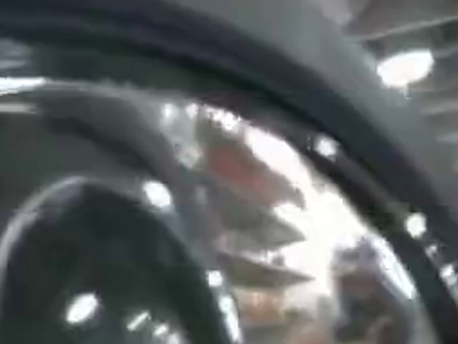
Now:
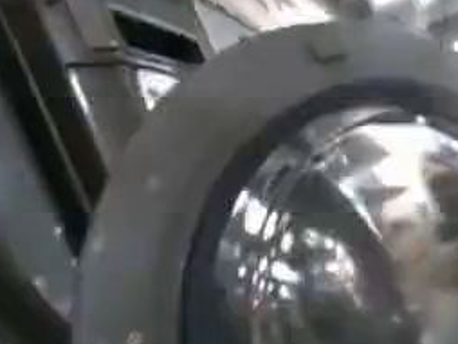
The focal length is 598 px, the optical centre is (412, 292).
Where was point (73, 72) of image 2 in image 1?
out of view
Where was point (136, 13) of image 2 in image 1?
out of view
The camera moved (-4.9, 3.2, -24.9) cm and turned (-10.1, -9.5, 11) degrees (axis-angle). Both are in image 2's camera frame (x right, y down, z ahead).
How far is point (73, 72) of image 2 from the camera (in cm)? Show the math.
Match in image 1: out of view, so can't triangulate
Estimated depth: about 49.4 cm
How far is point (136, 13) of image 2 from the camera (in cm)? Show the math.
Match in image 1: out of view, so can't triangulate
Estimated depth: about 60.1 cm
